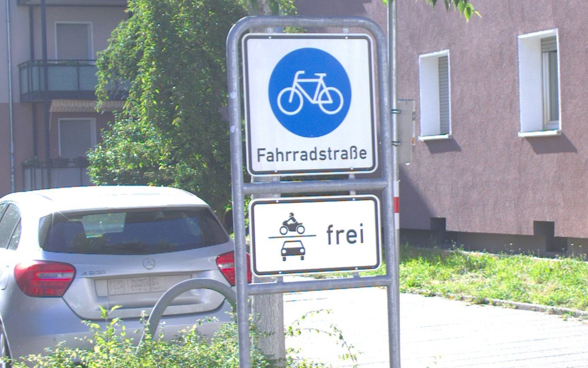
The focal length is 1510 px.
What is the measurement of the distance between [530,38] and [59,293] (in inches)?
509

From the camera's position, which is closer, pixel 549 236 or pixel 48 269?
pixel 48 269

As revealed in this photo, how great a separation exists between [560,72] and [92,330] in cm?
1307

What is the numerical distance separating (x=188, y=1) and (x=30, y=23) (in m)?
18.6

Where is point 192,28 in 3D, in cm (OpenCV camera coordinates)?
(-175, -266, 2606)

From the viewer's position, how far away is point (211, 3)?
26.2m

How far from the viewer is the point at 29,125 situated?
43.8 m

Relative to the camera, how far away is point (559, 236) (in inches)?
828

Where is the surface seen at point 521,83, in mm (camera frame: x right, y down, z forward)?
(3262, -1432, 21533)

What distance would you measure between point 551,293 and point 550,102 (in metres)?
6.02

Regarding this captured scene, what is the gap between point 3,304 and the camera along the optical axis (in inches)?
392

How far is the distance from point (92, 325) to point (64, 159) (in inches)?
1312

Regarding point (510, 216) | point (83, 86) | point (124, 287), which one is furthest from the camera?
point (83, 86)

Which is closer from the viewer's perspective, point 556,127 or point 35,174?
point 556,127

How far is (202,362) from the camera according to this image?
316 inches

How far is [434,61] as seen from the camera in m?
24.2

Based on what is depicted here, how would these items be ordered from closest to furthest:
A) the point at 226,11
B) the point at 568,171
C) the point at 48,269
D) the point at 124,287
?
the point at 124,287
the point at 48,269
the point at 568,171
the point at 226,11

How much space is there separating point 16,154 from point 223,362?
36410 millimetres

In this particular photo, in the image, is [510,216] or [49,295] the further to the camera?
[510,216]

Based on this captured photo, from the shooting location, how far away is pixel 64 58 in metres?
44.1

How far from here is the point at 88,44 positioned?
1761 inches

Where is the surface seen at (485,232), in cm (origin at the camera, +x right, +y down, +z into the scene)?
(291, 73, 2281)

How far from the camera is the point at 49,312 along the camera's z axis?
9.44 m
